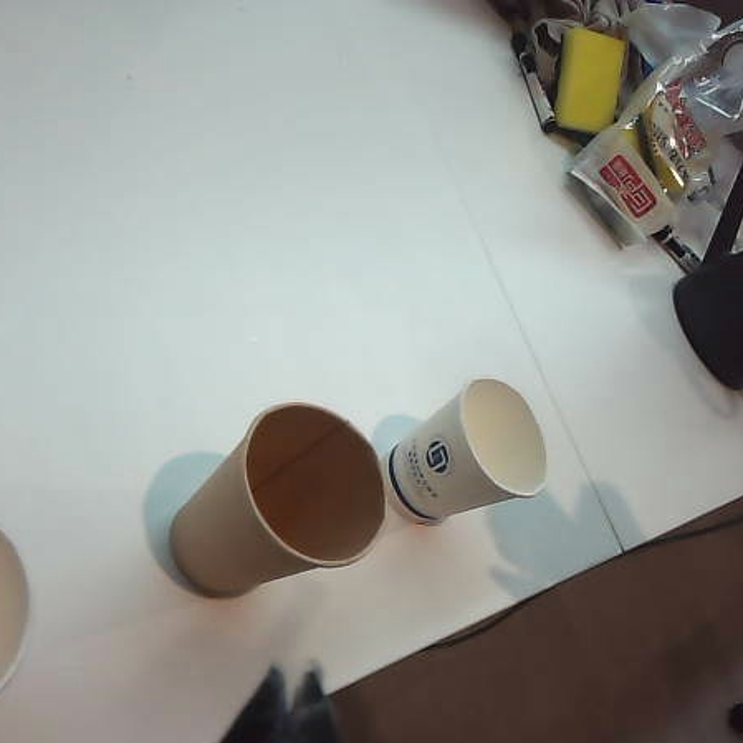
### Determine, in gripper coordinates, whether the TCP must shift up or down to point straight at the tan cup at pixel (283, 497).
down

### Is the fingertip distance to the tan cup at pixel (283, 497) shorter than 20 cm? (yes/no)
no

